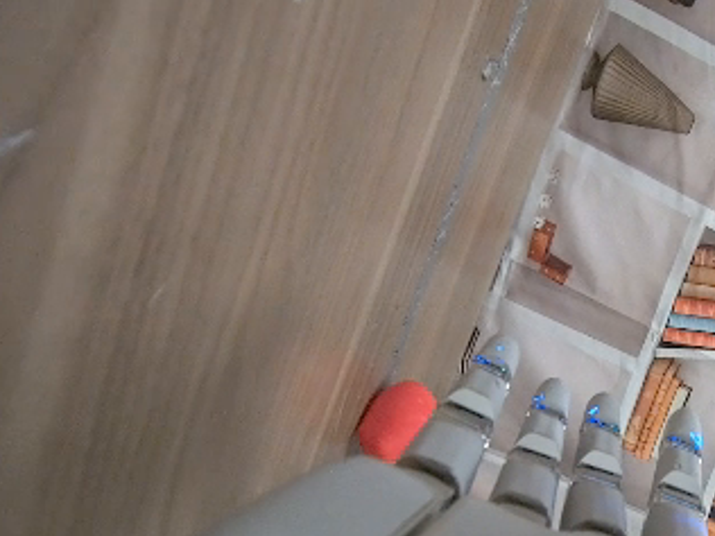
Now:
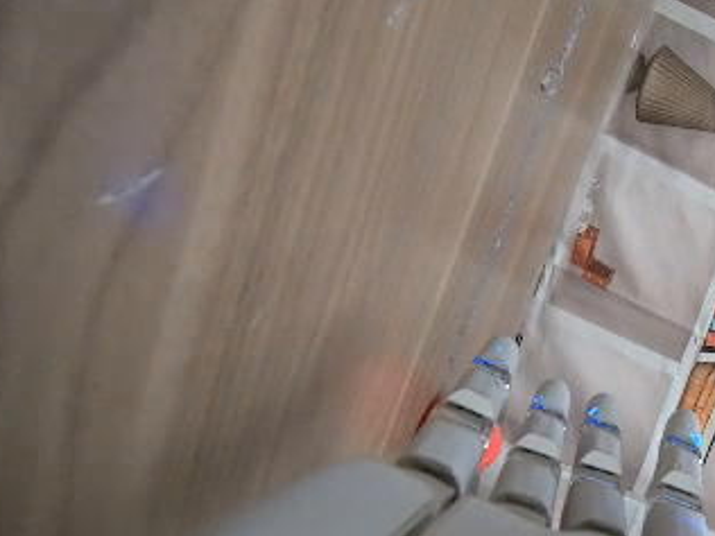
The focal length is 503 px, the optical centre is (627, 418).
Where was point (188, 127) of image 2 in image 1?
[63, 90]
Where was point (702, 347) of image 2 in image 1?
[659, 342]
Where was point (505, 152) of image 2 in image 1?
[445, 141]
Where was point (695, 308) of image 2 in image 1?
[653, 304]
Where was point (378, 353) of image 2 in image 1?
[308, 338]
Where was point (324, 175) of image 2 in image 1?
[230, 150]
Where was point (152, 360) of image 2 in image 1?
[34, 327]
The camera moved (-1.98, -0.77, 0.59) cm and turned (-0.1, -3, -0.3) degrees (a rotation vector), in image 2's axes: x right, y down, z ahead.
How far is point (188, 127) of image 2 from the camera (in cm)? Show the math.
Same point in image 1: (63, 90)
Lens distortion: small, but non-square pixels can throw off triangulation
Depth by eye ≈ 10.2 cm
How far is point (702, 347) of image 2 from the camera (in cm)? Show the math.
Same point in image 1: (659, 342)
Lens distortion: small
Without the rotation = (659, 342) rotated by (0.1, 3, 0.3) degrees = (686, 341)
Parallax in x = 686 − 702 = -16 px
Pixels from centre = 686 − 627 = 59 px
Depth = (focal length × move right − pixels from centre × move ahead) / parallax = (503 × (-1.98) − 59 × 0.59) / (-16) = (-995.94 − 34.81) / (-16) = -1030.75 / (-16) = 64.4 cm
